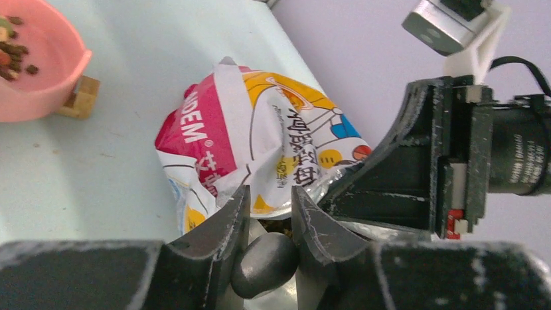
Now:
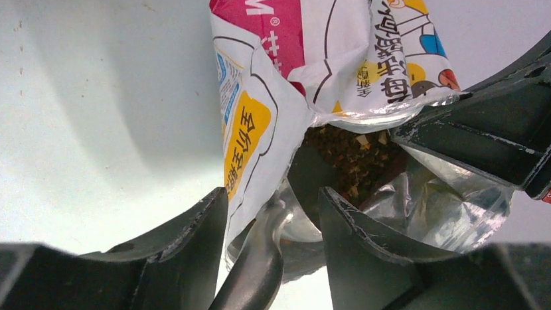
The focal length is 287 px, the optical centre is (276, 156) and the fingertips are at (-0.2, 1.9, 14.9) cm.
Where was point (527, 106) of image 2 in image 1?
[406, 164]
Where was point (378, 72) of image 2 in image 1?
[292, 164]
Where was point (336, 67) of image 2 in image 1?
[255, 167]
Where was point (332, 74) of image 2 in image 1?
[251, 173]
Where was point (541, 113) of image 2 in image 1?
[418, 166]
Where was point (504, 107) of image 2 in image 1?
[390, 168]
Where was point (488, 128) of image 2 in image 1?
[386, 188]
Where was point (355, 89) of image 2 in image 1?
[275, 182]
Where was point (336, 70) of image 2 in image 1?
[255, 169]
